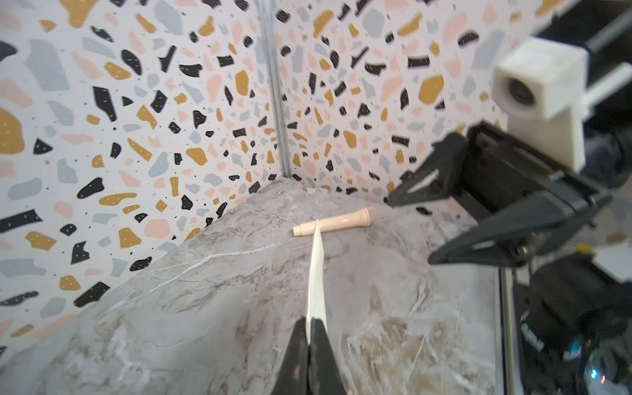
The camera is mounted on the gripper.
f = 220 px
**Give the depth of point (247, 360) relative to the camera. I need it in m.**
Maybe 0.367 m.

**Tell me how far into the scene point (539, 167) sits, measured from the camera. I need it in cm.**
Somewhere near 15.3 cm.

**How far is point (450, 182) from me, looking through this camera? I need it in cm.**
Depth: 21.2 cm.

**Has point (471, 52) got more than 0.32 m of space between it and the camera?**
yes

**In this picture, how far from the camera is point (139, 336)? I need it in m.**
About 0.411 m.

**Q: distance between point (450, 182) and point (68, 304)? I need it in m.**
Somewhere around 0.716 m.

